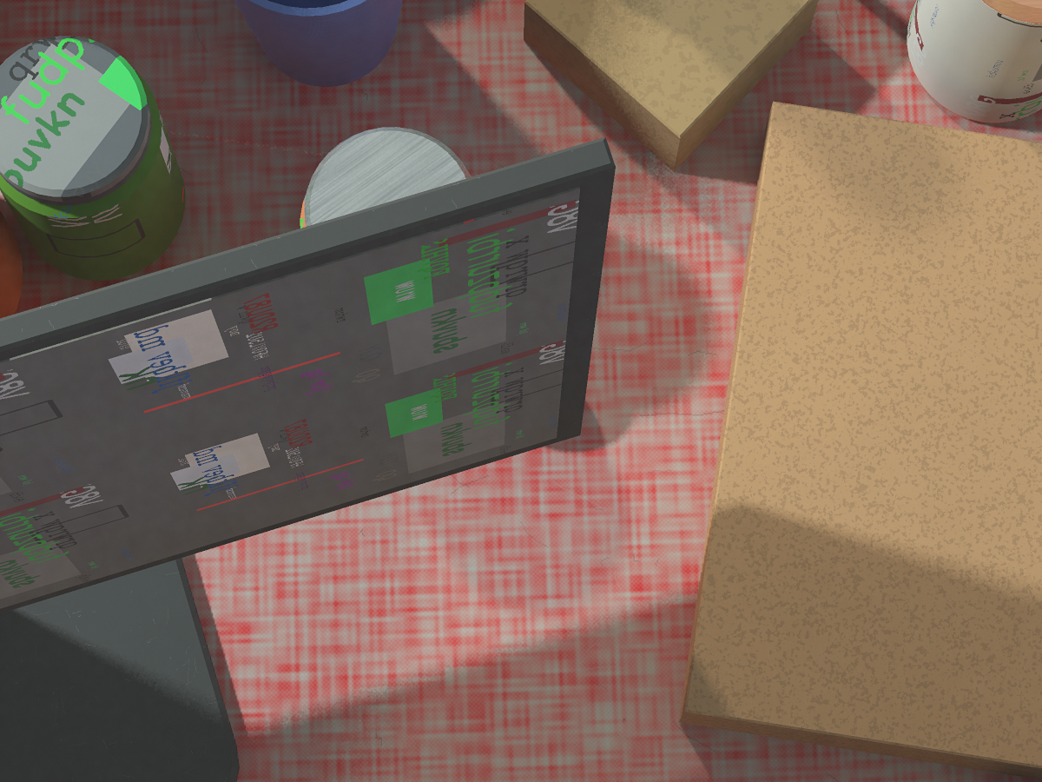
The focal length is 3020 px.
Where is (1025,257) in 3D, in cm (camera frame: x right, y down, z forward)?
(18.8, -5.0, 112.5)

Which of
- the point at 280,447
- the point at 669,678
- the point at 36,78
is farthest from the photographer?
the point at 669,678

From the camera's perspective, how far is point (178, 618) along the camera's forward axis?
3.670 feet

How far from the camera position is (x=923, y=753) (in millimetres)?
1097

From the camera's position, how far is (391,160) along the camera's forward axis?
1070 mm

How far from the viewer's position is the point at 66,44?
106.0 centimetres

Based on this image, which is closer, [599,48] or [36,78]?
[36,78]

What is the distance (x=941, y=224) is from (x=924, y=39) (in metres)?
0.072

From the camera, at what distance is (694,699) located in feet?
3.570

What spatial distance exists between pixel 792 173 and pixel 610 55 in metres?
0.081

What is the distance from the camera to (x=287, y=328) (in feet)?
2.571

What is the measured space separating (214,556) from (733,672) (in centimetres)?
20.0

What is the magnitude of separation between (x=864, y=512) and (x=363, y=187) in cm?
21.8

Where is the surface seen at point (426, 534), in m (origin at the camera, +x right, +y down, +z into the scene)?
(-0.035, 0.054, 1.136)

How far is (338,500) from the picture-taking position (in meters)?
1.021

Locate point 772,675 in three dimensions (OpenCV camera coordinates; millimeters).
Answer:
(91, 103, 1090)

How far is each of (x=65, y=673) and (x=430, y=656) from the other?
135mm

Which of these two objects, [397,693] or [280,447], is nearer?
[280,447]

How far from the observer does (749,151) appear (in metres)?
1.170

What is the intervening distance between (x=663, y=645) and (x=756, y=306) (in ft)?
0.430

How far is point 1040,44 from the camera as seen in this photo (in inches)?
42.53

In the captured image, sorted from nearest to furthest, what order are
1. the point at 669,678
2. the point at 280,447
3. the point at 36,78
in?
1. the point at 280,447
2. the point at 36,78
3. the point at 669,678

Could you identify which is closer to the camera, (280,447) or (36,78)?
(280,447)
